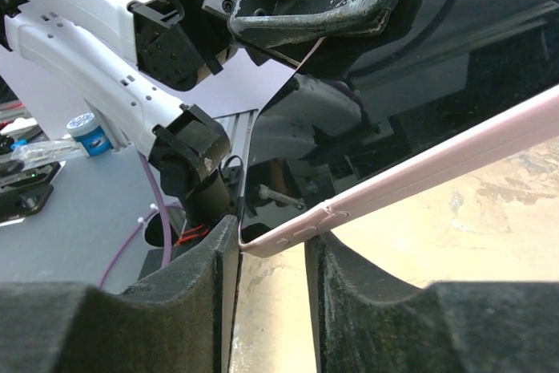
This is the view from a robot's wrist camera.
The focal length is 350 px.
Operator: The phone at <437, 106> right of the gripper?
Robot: Yes
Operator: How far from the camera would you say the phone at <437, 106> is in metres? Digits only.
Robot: 0.080
